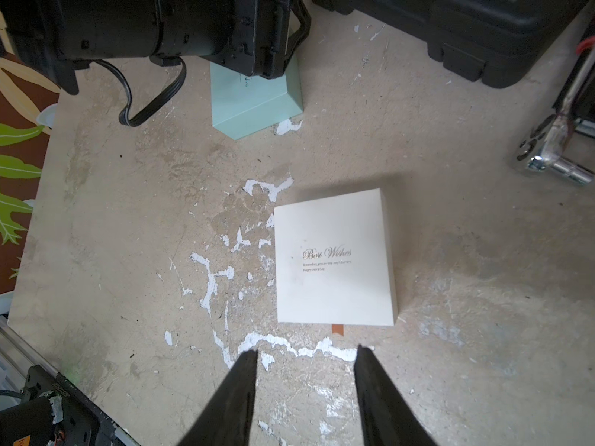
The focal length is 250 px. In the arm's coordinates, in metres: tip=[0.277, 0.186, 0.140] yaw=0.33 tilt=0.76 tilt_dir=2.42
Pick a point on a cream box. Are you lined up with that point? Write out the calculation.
Cream box: pixel (333, 253)
Spot straight below the gripper: (360, 321)
Error right in the image ≈ -0.018 m
Error up in the image ≈ 0.045 m
Image right, in the arm's axes = (cos(yaw), sin(yaw)) = (cos(0.33), sin(0.33)) = (0.946, 0.324)
Image up, in the arm's axes = (-sin(yaw), cos(yaw)) = (-0.324, 0.946)
Move = error right * image right + error up * image up = -0.018 * (0.946, 0.324) + 0.045 * (-0.324, 0.946) = (-0.032, 0.037) m
New position = tip + move = (0.277, 0.186) + (-0.032, 0.037) = (0.245, 0.223) m
Length of the move = sqrt((-0.032)^2 + 0.037^2) = 0.049 m
Lined up (within 0.02 m)? 0.049 >= 0.02, so no
